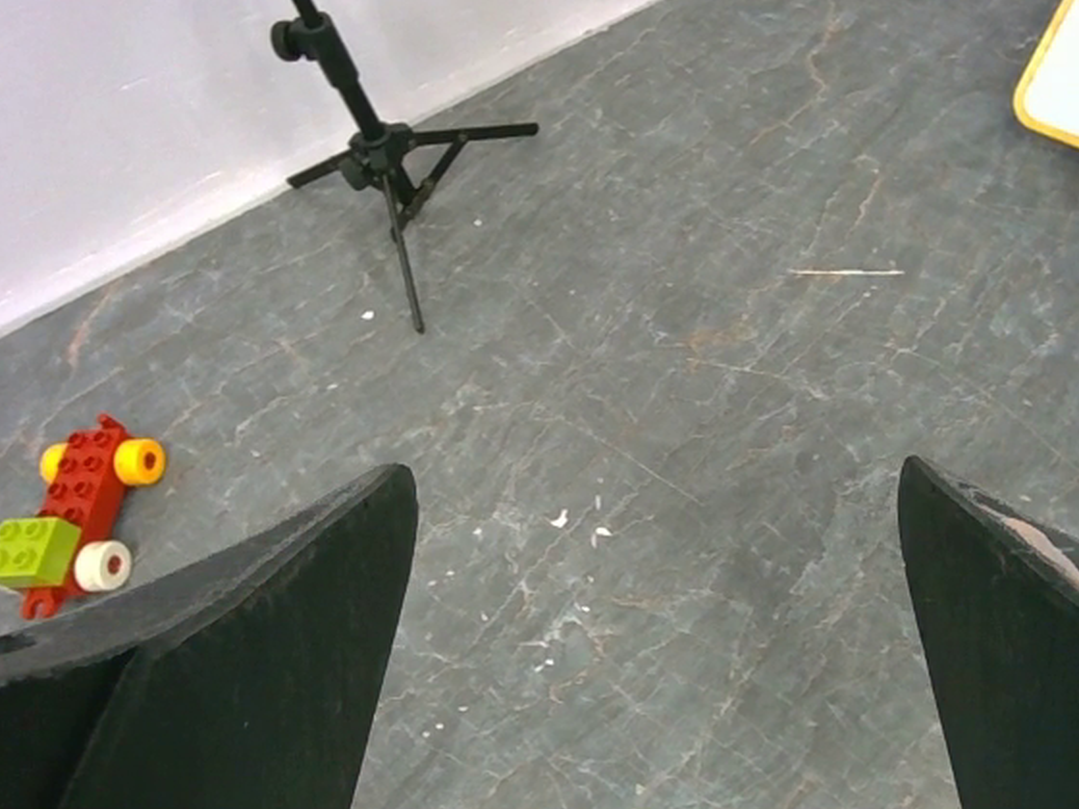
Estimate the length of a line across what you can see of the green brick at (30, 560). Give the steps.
Physical size ≈ 3.5 cm
Endpoints: (30, 519), (30, 586)
Size in pixels = 586 − 519 = 67 px
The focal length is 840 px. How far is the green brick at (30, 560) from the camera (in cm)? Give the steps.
Distance = focal length × physical size ÷ size in pixels = 840 × 3.5 ÷ 67 = 43.9 cm
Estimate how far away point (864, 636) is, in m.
0.405
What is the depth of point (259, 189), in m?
0.616
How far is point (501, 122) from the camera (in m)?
0.627
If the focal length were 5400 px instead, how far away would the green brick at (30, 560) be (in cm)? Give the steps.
Distance = focal length × physical size ÷ size in pixels = 5400 × 3.5 ÷ 67 = 282.1 cm
